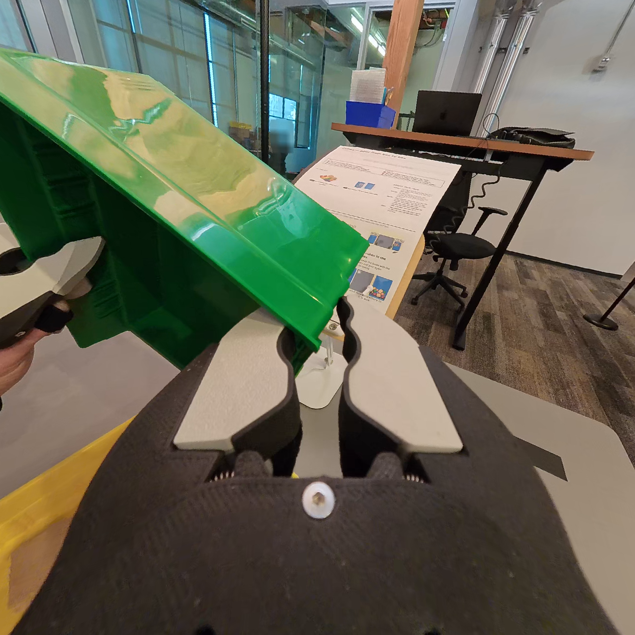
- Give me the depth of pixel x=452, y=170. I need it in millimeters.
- Estimated at 535 millimeters.
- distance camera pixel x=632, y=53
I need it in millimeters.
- It's roughly 2694 millimeters from the lens.
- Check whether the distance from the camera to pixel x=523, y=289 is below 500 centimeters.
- Yes.
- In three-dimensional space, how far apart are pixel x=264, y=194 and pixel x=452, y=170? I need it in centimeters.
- Around 55 centimeters, point to point.
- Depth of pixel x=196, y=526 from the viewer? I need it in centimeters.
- About 5 centimeters.
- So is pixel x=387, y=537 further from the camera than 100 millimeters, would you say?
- No.
